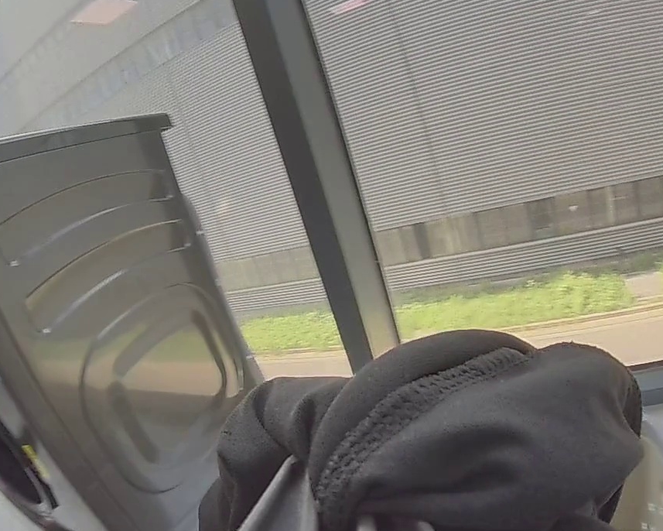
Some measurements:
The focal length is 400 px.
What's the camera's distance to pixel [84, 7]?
85.3 centimetres.
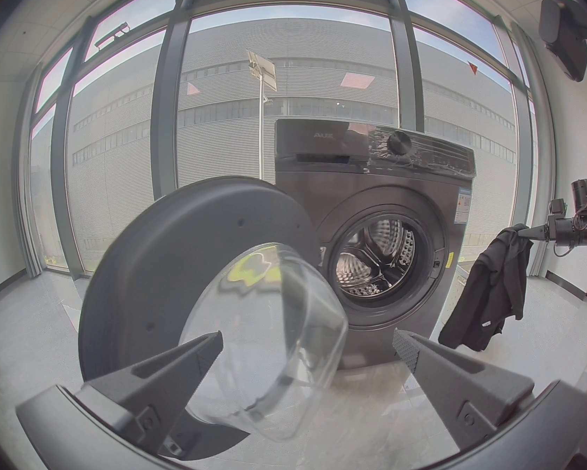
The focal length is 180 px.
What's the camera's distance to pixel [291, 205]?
27.9 centimetres.
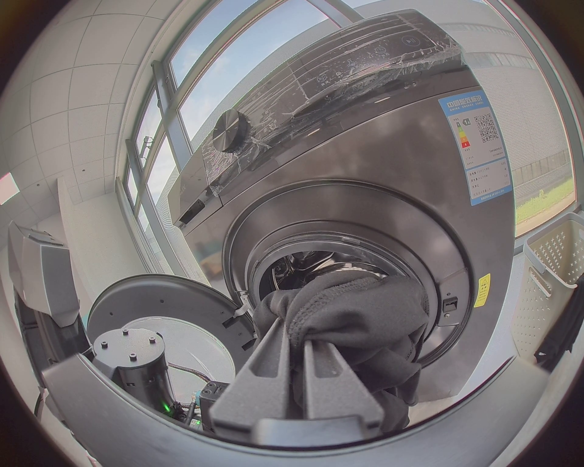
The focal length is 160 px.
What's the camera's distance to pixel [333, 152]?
15.1 centimetres.
